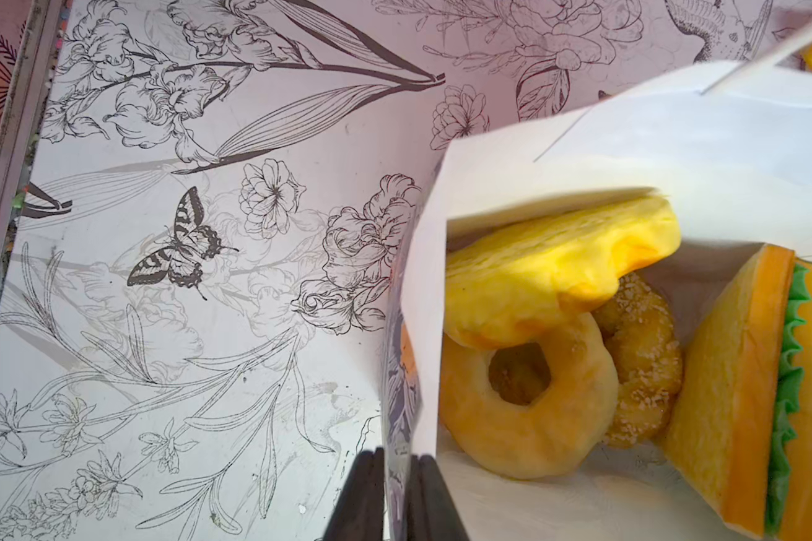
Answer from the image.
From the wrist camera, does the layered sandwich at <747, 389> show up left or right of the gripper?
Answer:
Right
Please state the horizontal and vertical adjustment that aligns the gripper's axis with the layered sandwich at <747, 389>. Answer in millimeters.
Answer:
Right by 154 millimeters, down by 51 millimeters
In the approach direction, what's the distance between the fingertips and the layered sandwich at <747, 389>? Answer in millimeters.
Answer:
Approx. 75 millimeters
